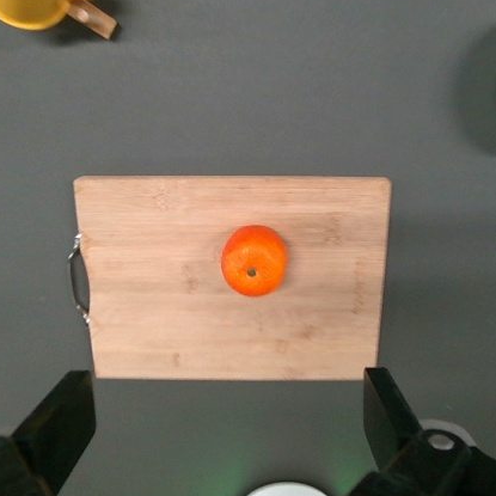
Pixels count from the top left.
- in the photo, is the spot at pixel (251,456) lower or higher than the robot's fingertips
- lower
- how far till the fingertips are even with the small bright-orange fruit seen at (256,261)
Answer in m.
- roughly 0.283 m
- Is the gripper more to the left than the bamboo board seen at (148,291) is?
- no
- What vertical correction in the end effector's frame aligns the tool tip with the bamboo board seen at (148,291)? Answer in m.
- 0.044 m down
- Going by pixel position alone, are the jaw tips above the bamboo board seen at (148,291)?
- no
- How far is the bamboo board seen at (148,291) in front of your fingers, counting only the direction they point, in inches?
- roughly 13.8 in
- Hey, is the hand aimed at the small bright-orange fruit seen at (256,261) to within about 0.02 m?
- yes
